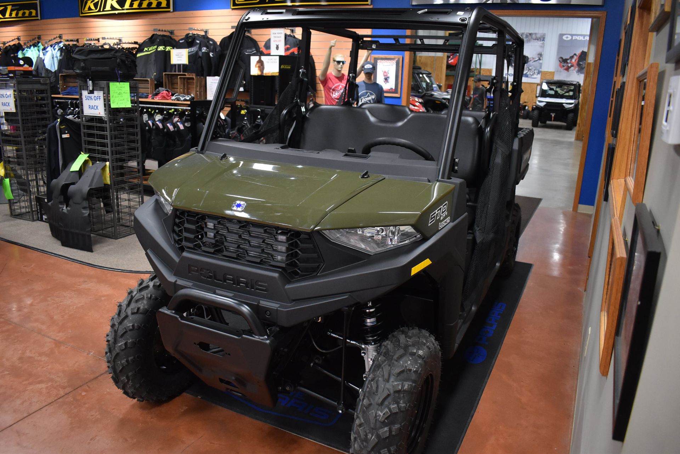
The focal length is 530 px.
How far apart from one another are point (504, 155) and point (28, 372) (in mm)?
2720

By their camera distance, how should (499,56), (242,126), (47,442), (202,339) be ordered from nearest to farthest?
(202,339)
(47,442)
(499,56)
(242,126)

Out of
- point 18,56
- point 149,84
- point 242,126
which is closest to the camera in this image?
point 242,126

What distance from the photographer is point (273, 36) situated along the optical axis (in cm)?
610

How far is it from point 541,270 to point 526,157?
3.90 ft

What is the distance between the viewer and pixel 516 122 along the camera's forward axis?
3500mm

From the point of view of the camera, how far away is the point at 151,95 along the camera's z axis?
7.48 meters

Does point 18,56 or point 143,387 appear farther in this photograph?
point 18,56

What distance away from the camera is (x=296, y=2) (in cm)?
748

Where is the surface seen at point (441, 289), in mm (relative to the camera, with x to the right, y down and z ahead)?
(411, 254, 2146)

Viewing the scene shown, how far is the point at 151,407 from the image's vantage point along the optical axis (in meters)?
2.50

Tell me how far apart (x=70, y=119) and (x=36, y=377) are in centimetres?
338

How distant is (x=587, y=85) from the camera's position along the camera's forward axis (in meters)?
15.5

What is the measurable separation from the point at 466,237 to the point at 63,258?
3.52 m

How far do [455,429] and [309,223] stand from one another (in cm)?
126

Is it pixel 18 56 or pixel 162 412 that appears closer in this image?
pixel 162 412

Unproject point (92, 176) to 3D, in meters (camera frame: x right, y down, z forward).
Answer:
(-2.18, -0.45, 4.68)

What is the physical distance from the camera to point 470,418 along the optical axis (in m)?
2.45

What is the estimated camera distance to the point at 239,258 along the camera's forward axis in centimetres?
190

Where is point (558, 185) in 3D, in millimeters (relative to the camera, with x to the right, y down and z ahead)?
(3412, -641, 8273)

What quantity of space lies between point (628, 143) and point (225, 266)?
1.65 metres

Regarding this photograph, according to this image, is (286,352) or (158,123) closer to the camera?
(286,352)

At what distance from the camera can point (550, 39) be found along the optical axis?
61.5ft
